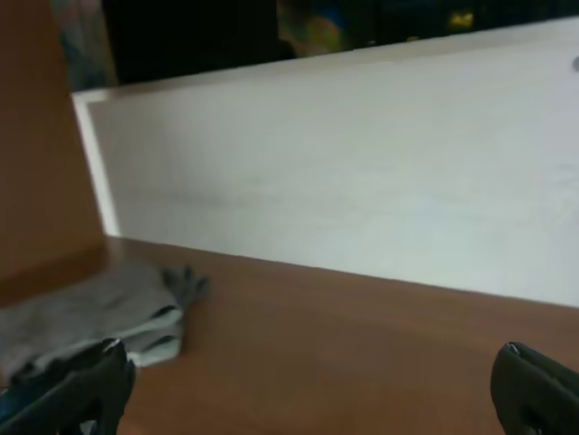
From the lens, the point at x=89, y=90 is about 39.8 inches away.
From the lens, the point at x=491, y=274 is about 23.3 inches away.
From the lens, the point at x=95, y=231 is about 42.8 inches away.
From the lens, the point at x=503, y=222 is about 22.1 inches away.
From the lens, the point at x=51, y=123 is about 38.4 inches away.
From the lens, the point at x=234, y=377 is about 18.9 inches away.
